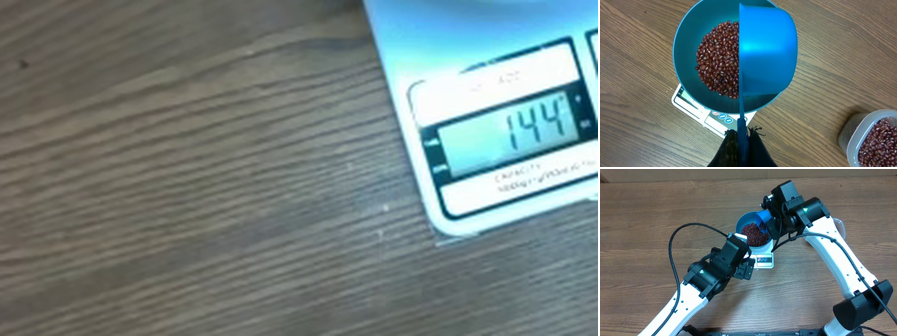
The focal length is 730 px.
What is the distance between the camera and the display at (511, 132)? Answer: Approximately 27 cm
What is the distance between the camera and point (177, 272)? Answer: Approximately 31 cm
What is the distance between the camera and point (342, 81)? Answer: Approximately 31 cm
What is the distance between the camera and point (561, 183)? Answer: Approximately 27 cm
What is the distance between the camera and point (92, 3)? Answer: Approximately 33 cm
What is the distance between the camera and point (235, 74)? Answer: Approximately 32 cm
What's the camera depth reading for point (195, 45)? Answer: Approximately 32 cm
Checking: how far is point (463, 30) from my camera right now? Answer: Approximately 28 cm
